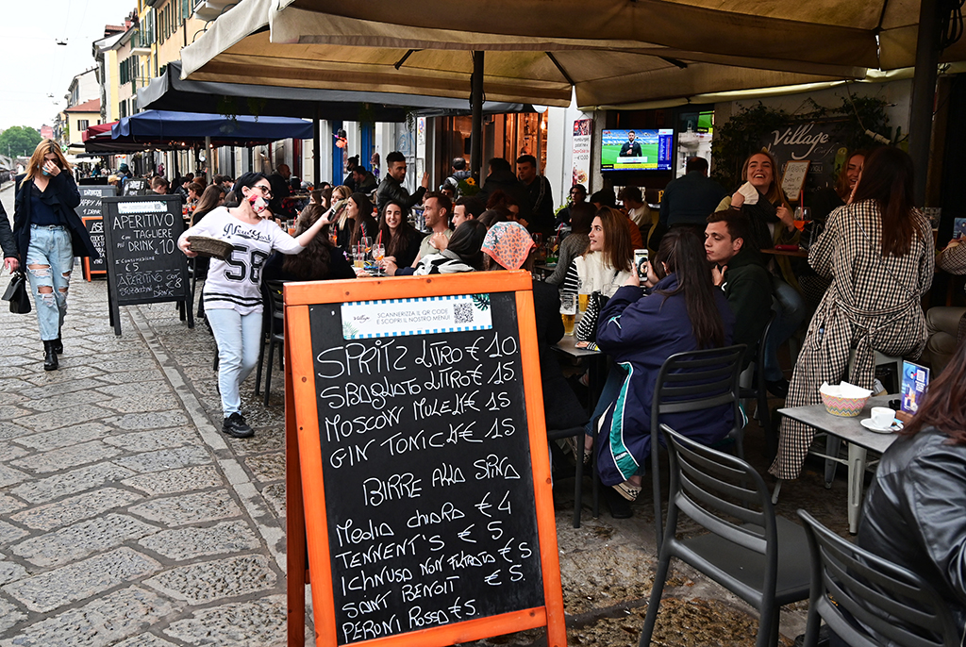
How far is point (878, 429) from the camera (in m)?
2.89
